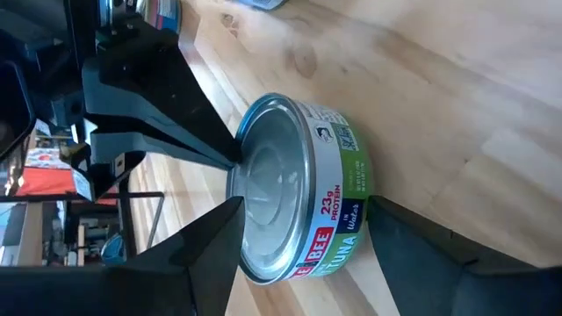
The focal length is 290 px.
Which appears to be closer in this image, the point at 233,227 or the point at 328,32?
the point at 233,227

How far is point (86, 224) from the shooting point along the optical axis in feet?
11.69

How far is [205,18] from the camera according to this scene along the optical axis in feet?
0.97

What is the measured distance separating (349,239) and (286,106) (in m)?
0.06

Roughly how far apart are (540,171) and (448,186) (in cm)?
2.6

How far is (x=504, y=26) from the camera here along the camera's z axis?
0.09m

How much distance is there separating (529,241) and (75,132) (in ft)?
0.69

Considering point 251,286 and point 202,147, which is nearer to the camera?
point 202,147

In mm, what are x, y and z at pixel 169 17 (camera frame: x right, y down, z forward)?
(-146, -184, 362)

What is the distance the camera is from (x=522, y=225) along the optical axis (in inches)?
3.28

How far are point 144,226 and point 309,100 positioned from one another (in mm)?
442

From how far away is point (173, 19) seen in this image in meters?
0.36

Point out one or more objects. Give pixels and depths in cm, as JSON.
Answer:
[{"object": "green-and-white label", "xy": [352, 180], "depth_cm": 11.0}]

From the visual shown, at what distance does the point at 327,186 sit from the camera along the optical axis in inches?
4.13

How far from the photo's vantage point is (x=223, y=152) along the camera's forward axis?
0.504 feet

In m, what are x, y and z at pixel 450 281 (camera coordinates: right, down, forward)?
(0.037, 0.027, 0.062)

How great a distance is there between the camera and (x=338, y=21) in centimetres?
14.6

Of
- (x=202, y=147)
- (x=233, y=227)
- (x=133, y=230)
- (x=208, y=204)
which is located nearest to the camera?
(x=233, y=227)
